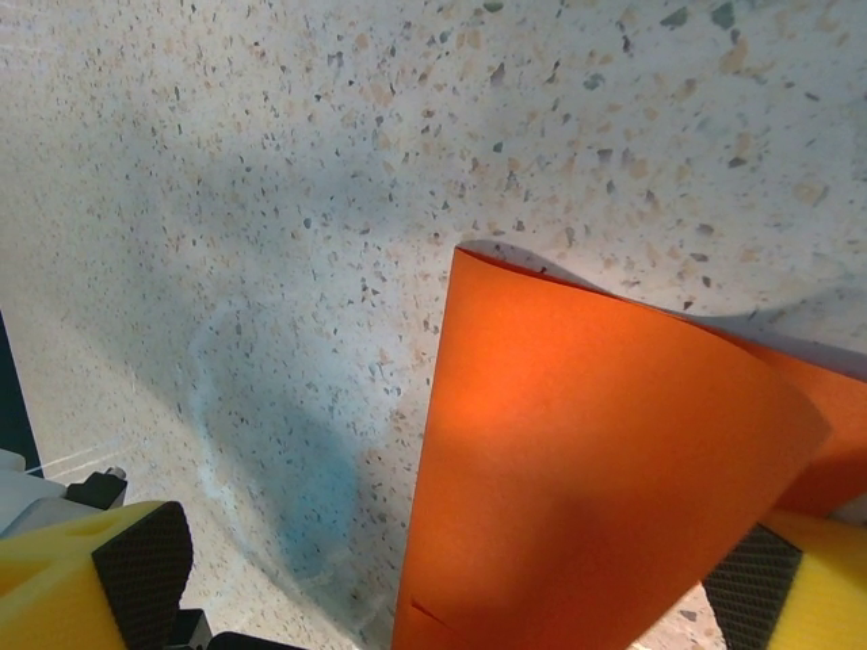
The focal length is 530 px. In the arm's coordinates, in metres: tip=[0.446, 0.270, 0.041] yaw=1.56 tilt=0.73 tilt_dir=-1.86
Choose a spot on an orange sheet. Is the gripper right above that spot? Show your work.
Orange sheet: at (610, 440)
Spot straight below the gripper: (525, 466)
Offset right in the picture ≈ 0.018 m
Offset up in the picture ≈ 0.012 m
Picture right, in the arm's axes = (cos(yaw), sin(yaw)) = (cos(1.56), sin(1.56)) = (0.011, 1.000)
Picture up, in the arm's axes = (-sin(yaw), cos(yaw)) = (-1.000, 0.011)
Move = offset right × picture right + offset up × picture up = 0.018 × (0.011, 1.000) + 0.012 × (-1.000, 0.011) = (-0.012, 0.018) m
New position = tip + move = (0.446, 0.270) + (-0.012, 0.018) = (0.434, 0.288) m
Length of the move = √((-0.012)² + 0.018²) = 0.022 m
Lined up (within 0.02 m)? 0.022 ≥ 0.02, so no
